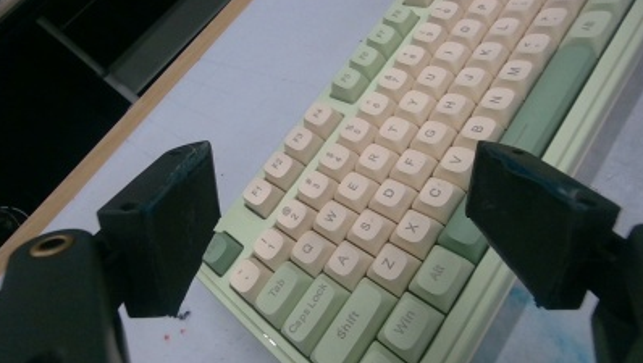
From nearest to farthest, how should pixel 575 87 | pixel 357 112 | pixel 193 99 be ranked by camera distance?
pixel 575 87
pixel 357 112
pixel 193 99

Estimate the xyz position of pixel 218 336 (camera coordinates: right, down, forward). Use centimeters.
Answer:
(-5.9, 8.9, 20.0)

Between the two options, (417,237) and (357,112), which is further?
(357,112)

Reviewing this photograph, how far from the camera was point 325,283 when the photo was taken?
0.505ft

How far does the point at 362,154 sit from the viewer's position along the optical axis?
18.2cm

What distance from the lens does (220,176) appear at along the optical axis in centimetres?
27.5

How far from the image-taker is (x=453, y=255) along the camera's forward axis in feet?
0.456

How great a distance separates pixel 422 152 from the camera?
6.77 inches

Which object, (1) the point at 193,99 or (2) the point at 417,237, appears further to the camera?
(1) the point at 193,99

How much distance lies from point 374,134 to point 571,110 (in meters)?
0.091

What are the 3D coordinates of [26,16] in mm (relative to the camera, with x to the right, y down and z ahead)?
(-965, -540, 1160)

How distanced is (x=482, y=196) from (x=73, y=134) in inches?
68.87

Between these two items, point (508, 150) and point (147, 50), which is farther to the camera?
point (147, 50)

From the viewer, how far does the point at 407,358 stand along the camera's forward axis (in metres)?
0.130

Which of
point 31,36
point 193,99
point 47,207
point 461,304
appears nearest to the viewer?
point 461,304

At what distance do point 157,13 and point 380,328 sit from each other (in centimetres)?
170.0

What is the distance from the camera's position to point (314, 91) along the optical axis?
281 millimetres

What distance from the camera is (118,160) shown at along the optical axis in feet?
1.173

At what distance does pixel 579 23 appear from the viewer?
171 mm

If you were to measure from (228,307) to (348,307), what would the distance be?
0.066 metres

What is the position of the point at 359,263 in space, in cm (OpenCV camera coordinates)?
(1.7, 3.6, 15.4)

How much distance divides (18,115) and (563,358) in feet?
5.717

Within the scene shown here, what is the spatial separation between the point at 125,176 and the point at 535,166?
0.348 metres
